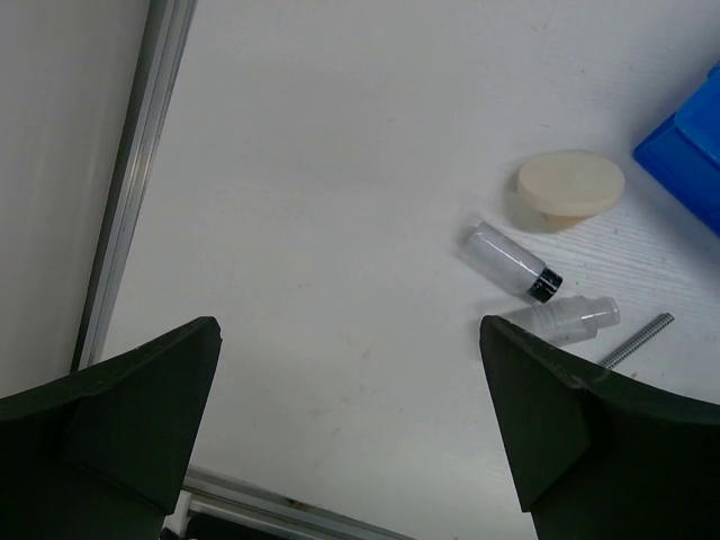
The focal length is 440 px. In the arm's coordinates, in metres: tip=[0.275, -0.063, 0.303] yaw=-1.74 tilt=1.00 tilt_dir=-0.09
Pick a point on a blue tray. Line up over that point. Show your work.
Blue tray: pixel (681, 152)
Spot straight below the gripper: (394, 322)
Gap right in the picture ≈ 0.244 m
Gap up in the picture ≈ 0.138 m
Picture right, in the arm's axes = (cos(yaw), sin(yaw)) = (cos(-1.74), sin(-1.74)) = (-0.168, -0.986)
Picture up, in the arm's axes = (-sin(yaw), cos(yaw)) = (0.986, -0.168)
Move = gap right · picture right + gap up · picture up = 0.244 · (-0.168, -0.986) + 0.138 · (0.986, -0.168) = (0.095, -0.264) m
New position = tip + move = (0.275, -0.063) + (0.095, -0.264) = (0.370, -0.327) m
Distance to move = √(0.095² + (-0.264)²) = 0.281 m
Lined up already (within 0.02 m)? 0.281 ≥ 0.02, so no
